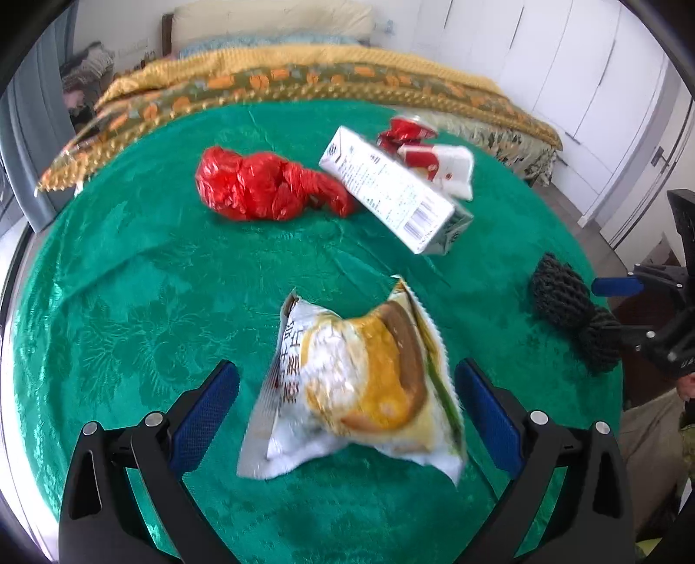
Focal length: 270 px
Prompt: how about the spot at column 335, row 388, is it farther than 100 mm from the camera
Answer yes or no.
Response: No

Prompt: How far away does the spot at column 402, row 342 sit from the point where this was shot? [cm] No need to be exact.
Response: 9 cm

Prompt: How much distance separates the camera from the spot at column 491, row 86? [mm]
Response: 981 mm

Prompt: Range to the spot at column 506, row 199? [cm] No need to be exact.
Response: 28 cm

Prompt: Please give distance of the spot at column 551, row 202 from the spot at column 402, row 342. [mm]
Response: 2025 mm

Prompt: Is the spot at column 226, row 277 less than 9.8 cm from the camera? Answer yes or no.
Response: No

